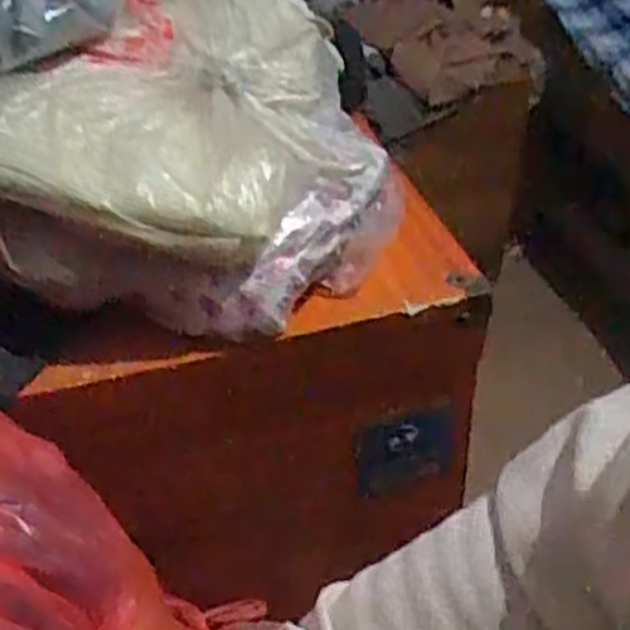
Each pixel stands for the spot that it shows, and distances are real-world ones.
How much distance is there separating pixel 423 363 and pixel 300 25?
0.276m

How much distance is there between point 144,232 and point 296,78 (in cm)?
18.2

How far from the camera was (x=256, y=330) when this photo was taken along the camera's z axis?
580mm

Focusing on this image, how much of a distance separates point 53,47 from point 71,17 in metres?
0.022

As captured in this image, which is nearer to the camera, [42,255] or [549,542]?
[549,542]

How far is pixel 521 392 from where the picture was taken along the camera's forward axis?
65.6 cm

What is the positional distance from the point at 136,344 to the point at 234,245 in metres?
0.096

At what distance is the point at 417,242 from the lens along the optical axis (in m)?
0.635

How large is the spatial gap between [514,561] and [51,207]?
1.134 ft

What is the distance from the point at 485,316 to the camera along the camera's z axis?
2.030 feet

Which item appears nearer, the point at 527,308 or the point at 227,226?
the point at 227,226

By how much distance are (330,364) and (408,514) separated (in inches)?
6.14

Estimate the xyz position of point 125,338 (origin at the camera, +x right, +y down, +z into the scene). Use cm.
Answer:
(-12.4, 1.5, 57.1)

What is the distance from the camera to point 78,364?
1.869 ft

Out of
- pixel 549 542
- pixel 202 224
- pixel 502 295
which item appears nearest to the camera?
pixel 549 542

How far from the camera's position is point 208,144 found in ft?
1.857

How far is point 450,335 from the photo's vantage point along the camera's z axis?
0.617 meters

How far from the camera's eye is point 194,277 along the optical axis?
556mm

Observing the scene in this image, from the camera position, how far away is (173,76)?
1.975 ft

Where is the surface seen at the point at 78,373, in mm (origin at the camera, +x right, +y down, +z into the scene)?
(-155, 38, 568)

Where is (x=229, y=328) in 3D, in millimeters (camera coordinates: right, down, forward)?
(-55, 9, 576)

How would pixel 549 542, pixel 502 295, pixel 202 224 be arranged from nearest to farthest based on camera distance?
pixel 549 542 < pixel 202 224 < pixel 502 295

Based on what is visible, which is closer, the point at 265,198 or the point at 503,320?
the point at 265,198
